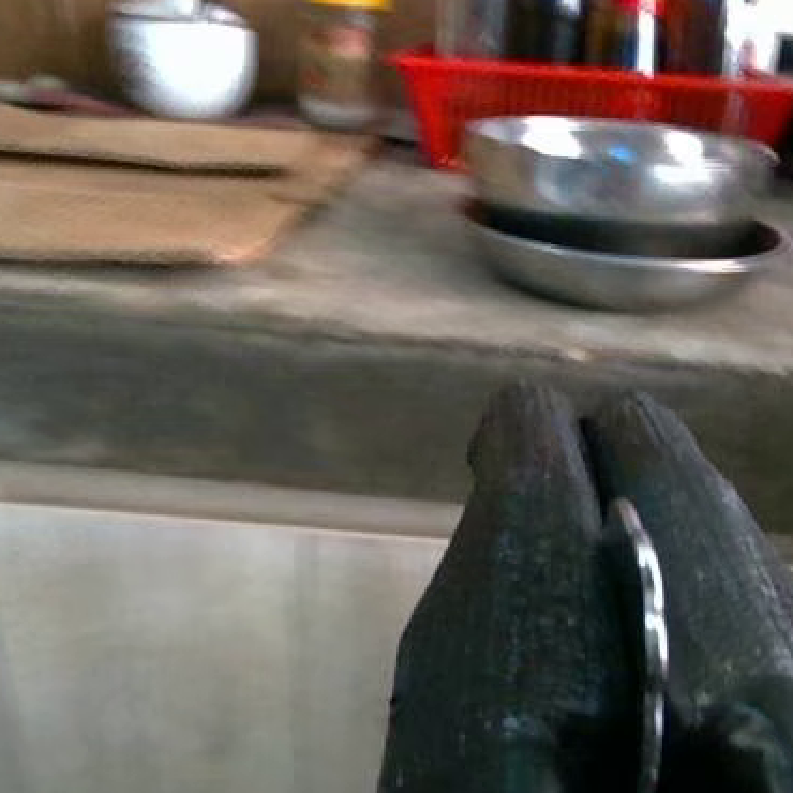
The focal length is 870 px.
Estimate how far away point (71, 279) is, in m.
0.362
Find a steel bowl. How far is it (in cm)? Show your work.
Position in the image: (577, 277)
Opposite edges: (480, 254), (761, 271)
Size in pixels = sqrt((761 - 480)**2 + (271 - 254)**2) = 282 px
Physical size ~ 12.2 cm
Depth = focal length * physical size / size in pixels = 870 * 12.2 / 282 = 37.6 cm
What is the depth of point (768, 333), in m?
0.373
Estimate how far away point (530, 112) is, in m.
0.632
